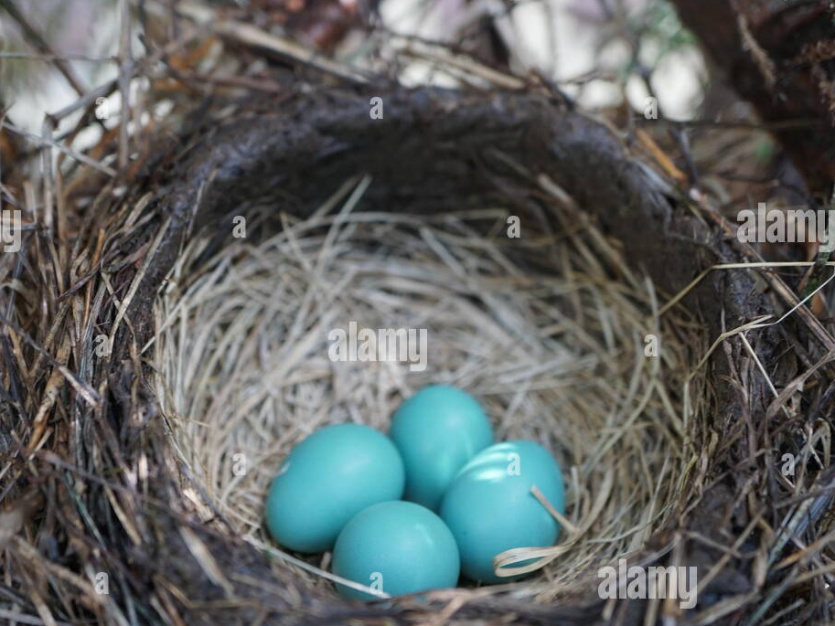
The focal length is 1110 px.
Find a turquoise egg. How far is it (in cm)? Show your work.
Pixel: (501, 505)
Edge pixels: (461, 571), (540, 446)
Span in the image = √((540 - 461)² + (571 - 446)²) = 148 px
True span ≈ 2.8 cm
Depth = focal length × true span / span in the image = 1110 × 2.8 / 148 = 21.0 cm
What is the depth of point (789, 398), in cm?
18.9
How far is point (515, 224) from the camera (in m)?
0.247
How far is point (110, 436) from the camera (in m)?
0.181
